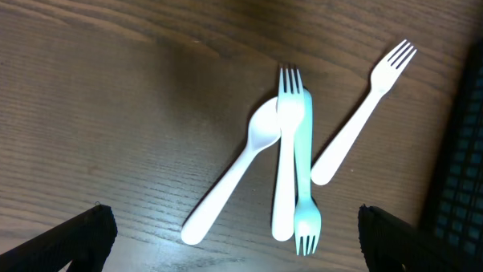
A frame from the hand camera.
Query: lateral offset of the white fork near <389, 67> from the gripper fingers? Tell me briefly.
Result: I'd say 0.154 metres right.
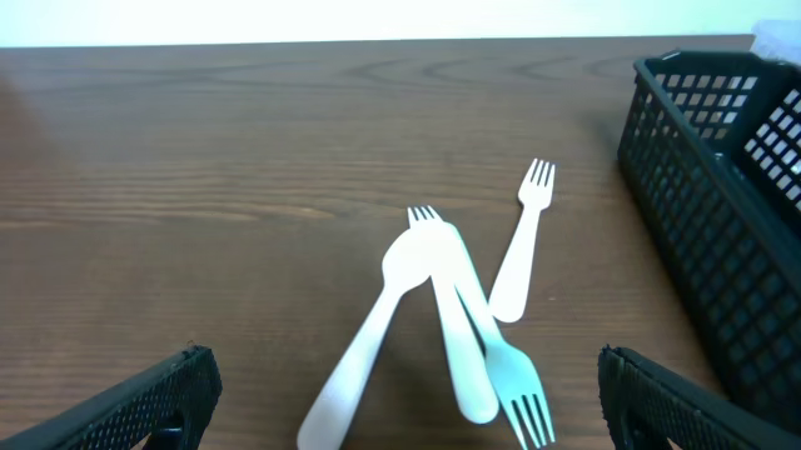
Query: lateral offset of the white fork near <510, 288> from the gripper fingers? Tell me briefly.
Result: I'd say 0.071 metres right.
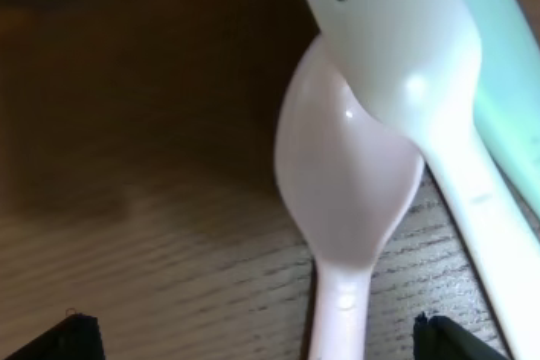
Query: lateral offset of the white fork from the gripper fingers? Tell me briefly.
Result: I'd say 0.028 metres right.
